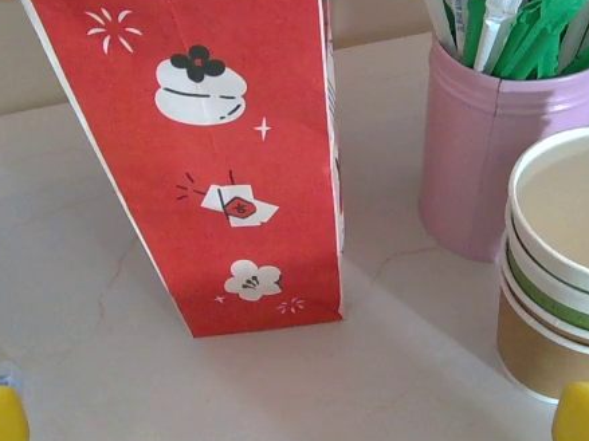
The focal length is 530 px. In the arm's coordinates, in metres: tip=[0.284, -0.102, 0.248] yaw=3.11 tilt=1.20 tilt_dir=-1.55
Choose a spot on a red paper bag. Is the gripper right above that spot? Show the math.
Red paper bag: at (212, 123)
Spot straight below the gripper: below the picture
Error right in the picture ≈ -0.039 m
Error up in the picture ≈ 0.154 m
Picture right, in the arm's axes = (cos(yaw), sin(yaw)) = (cos(3.11), sin(3.11)) = (-1.000, 0.032)
Picture up, in the arm's axes = (-sin(yaw), cos(yaw)) = (-0.032, -1.000)
Move = error right · picture right + error up · picture up = -0.039 · (-1.000, 0.032) + 0.154 · (-0.032, -1.000) = (0.034, -0.155) m
New position = tip + move = (0.284, -0.102) + (0.034, -0.155) = (0.318, -0.257) m
Length of the move = √(0.034² + (-0.155)²) = 0.159 m
Lined up (within 0.02 m)? 0.159 ≥ 0.02, so no
